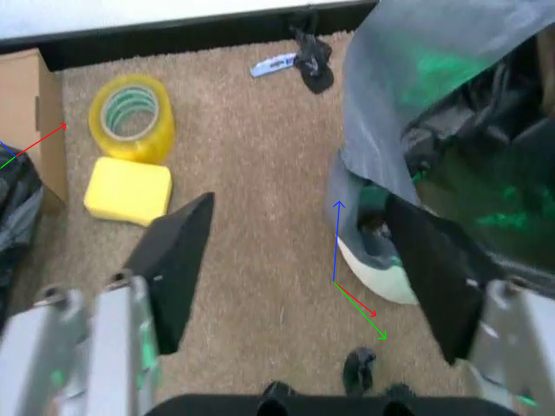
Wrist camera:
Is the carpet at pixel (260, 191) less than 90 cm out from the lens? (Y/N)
Y
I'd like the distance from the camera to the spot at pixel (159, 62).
~52.8 cm
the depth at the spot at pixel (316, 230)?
~44.4 cm
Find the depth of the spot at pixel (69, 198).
~42.7 cm
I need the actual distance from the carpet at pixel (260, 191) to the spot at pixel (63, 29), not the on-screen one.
~39.0 cm
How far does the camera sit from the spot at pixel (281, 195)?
~46.0 cm
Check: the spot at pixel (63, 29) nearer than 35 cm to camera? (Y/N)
N
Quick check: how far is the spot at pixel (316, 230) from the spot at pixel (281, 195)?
~7.1 cm
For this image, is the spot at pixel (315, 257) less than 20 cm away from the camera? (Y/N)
N
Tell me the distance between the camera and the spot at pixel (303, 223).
~44.7 cm
